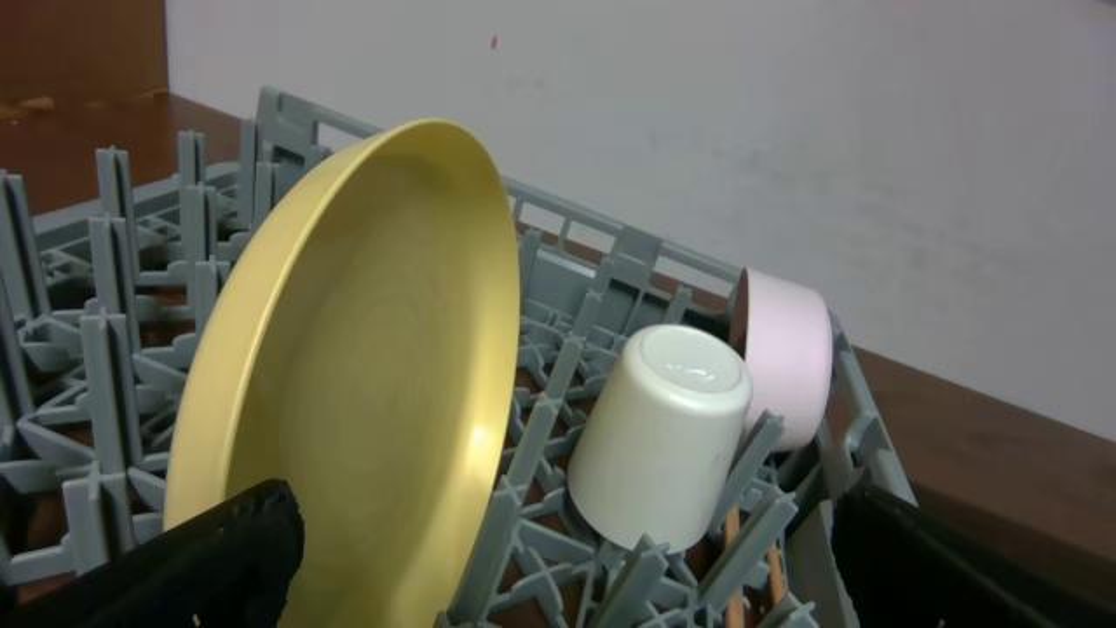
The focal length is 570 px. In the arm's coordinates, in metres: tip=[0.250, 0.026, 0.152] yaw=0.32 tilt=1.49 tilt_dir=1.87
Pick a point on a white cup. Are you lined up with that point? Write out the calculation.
White cup: at (656, 447)
Spot straight below the gripper: below the picture
Error right in the picture ~ 0.063 m
Error up in the picture ~ 0.105 m
Picture right, in the arm's axes = (cos(yaw), sin(yaw)) = (cos(0.32), sin(0.32)) = (0.949, 0.315)
Picture up, in the arm's axes = (-sin(yaw), cos(yaw)) = (-0.315, 0.949)
Move = error right * picture right + error up * picture up = 0.063 * (0.949, 0.315) + 0.105 * (-0.315, 0.949) = (0.027, 0.119) m
Target = tip + move = (0.250, 0.026) + (0.027, 0.119) = (0.277, 0.145) m
Distance to move = sqrt(0.027**2 + 0.119**2) = 0.122 m
Lined up (within 0.02 m)? 0.122 >= 0.02, so no
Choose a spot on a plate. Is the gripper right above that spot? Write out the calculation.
Plate: at (346, 398)
Spot straight below the gripper: below the picture
Error right in the picture ~ -0.055 m
Error up in the picture ~ 0.080 m
Picture right, in the arm's axes = (cos(yaw), sin(yaw)) = (cos(0.32), sin(0.32)) = (0.949, 0.315)
Picture up, in the arm's axes = (-sin(yaw), cos(yaw)) = (-0.315, 0.949)
Move = error right * picture right + error up * picture up = -0.055 * (0.949, 0.315) + 0.080 * (-0.315, 0.949) = (-0.077, 0.059) m
Target = tip + move = (0.250, 0.026) + (-0.077, 0.059) = (0.173, 0.085) m
Distance to move = sqrt((-0.077)**2 + 0.059**2) = 0.097 m
Lined up (within 0.02 m)? 0.097 >= 0.02, so no
